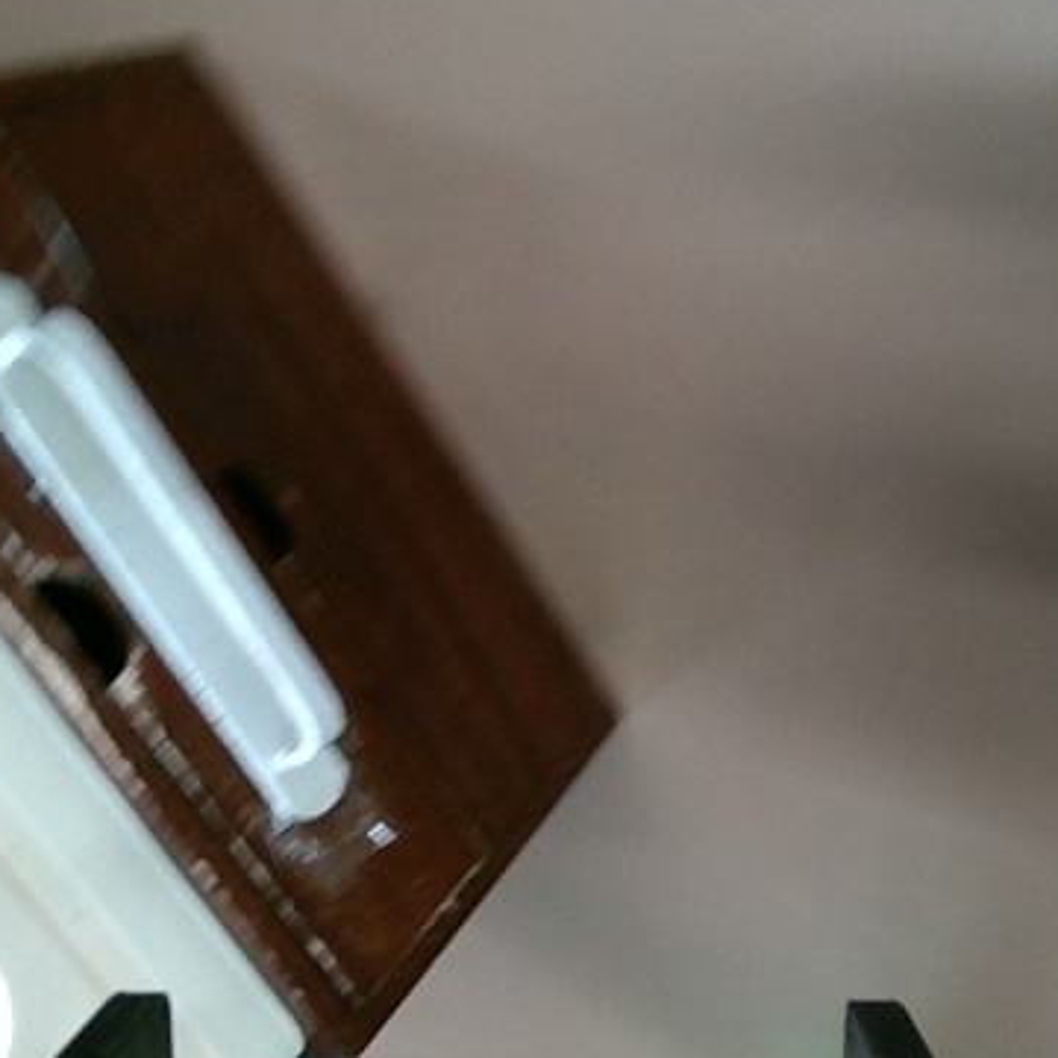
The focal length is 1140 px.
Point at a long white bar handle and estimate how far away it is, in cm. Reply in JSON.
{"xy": [154, 551], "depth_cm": 37.7}
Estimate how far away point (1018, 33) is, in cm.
32.5
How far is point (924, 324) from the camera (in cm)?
38.2
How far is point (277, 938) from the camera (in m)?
0.39
